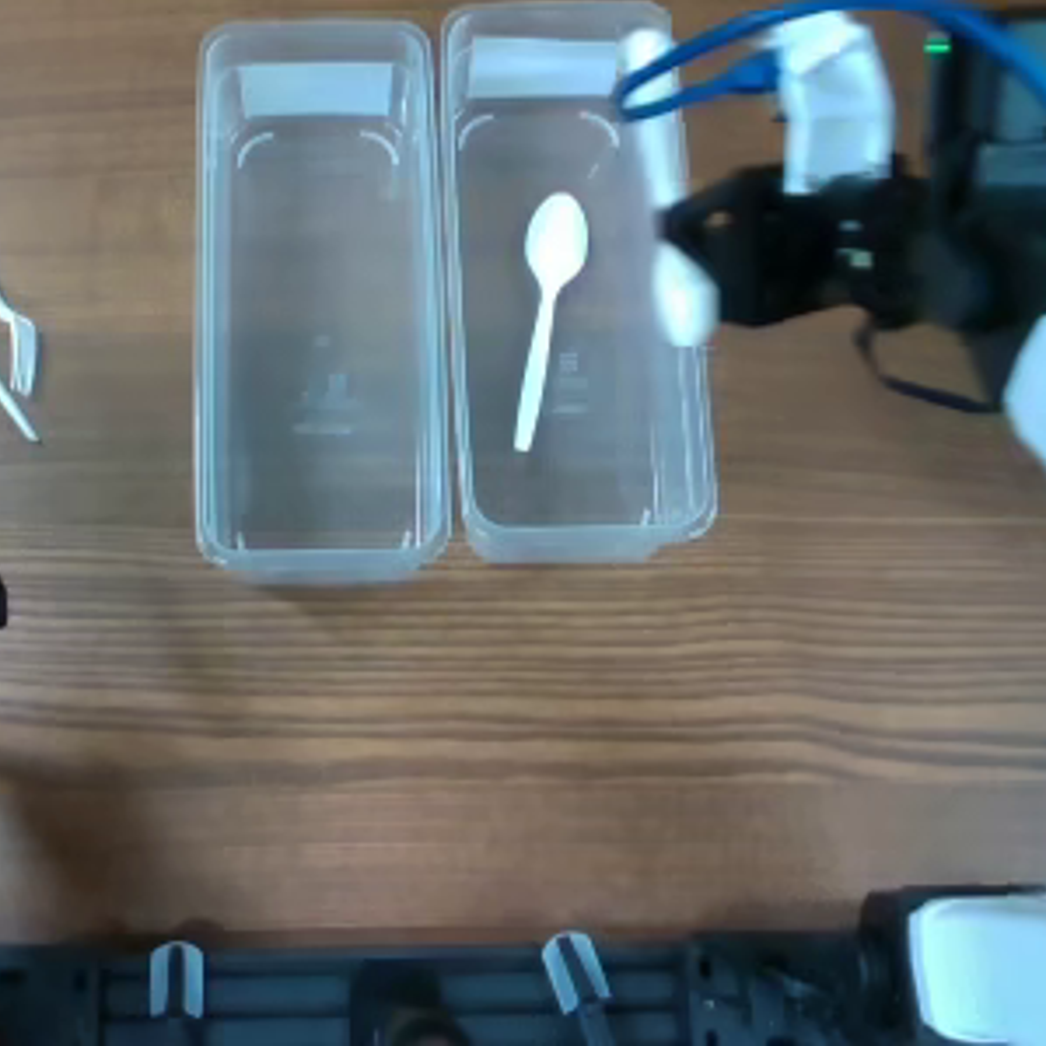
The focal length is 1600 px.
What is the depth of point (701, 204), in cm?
77.0
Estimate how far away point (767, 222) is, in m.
0.696
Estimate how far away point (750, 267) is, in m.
0.699
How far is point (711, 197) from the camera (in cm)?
75.8
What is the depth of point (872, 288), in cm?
67.7
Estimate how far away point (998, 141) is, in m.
0.605
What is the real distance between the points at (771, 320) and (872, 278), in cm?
5.1
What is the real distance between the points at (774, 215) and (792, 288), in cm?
3.6
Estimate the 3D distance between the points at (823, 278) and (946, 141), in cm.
8.6
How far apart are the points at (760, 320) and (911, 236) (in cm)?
7.7
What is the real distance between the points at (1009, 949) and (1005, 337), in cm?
23.4
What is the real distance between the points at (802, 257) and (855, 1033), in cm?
35.9
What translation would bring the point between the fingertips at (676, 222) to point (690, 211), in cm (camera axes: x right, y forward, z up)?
0.2, -2.2, 0.2
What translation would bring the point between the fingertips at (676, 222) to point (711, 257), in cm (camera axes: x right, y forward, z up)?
1.0, -3.4, -2.1
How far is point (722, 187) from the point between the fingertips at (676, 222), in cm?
5.8
